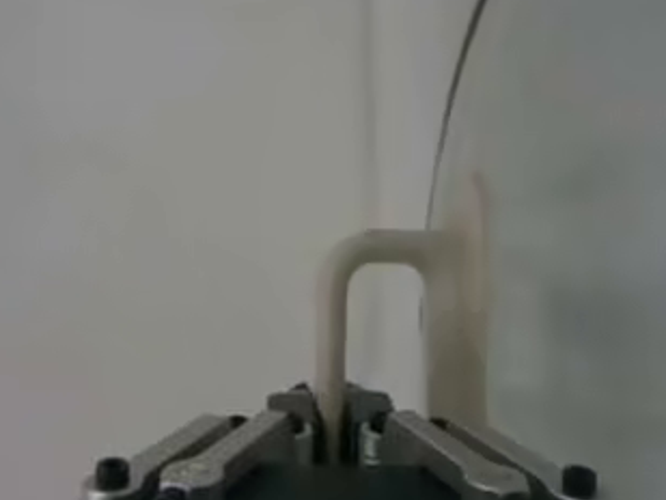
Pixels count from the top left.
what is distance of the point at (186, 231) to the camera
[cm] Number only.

48.6

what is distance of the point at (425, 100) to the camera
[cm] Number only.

42.2

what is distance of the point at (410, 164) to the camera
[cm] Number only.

45.4

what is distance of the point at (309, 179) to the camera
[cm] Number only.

49.7

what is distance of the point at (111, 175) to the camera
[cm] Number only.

47.8

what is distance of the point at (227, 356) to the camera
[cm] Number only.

49.1

